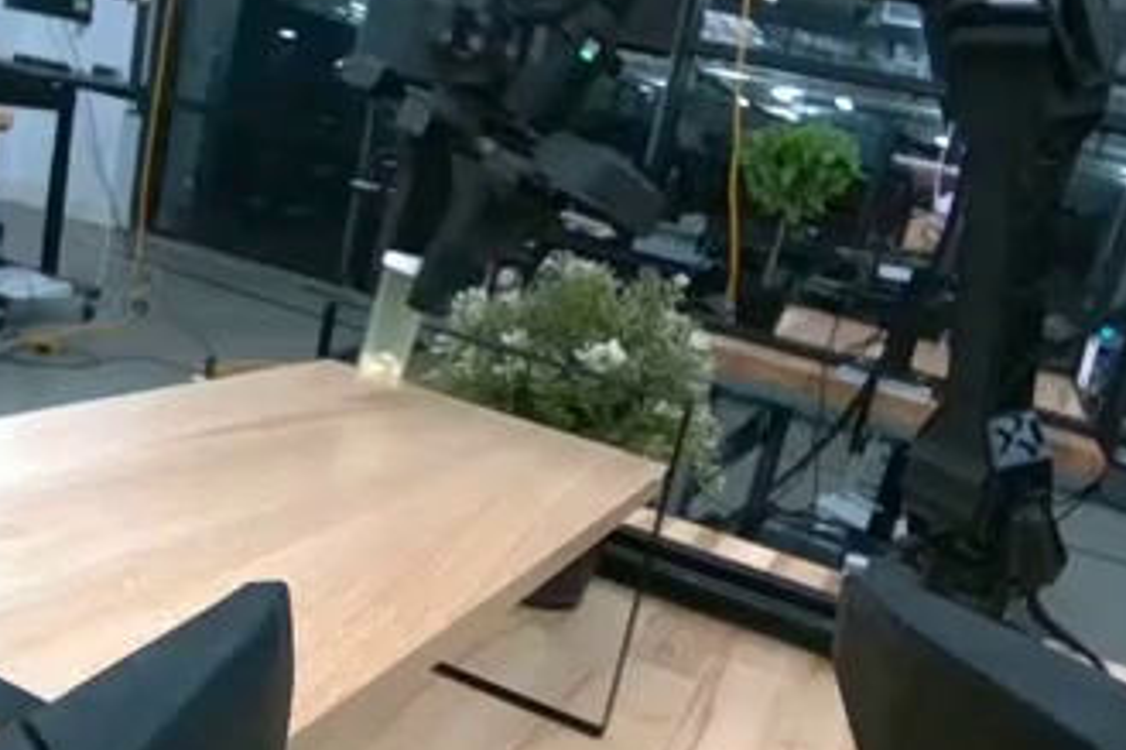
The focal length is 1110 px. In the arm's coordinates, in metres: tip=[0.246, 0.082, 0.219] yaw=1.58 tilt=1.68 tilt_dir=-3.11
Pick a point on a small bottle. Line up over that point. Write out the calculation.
Small bottle: pixel (388, 320)
Where the gripper would land: below the image
Offset right in the image ≈ -0.040 m
Offset up in the image ≈ 0.417 m
Image right, in the arm's axes = (cos(yaw), sin(yaw)) = (cos(1.58), sin(1.58)) = (-0.009, 1.000)
Image up, in the arm's axes = (-sin(yaw), cos(yaw)) = (-1.000, -0.009)
Move = offset right × image right + offset up × image up = -0.040 × (-0.009, 1.000) + 0.417 × (-1.000, -0.009) = (-0.417, -0.044) m
Goal = tip + move = (0.246, 0.082) + (-0.417, -0.044) = (-0.171, 0.038) m
Distance to move = √((-0.417)² + (-0.044)²) = 0.419 m
Lined up already (within 0.02 m)? 0.419 ≥ 0.02, so no
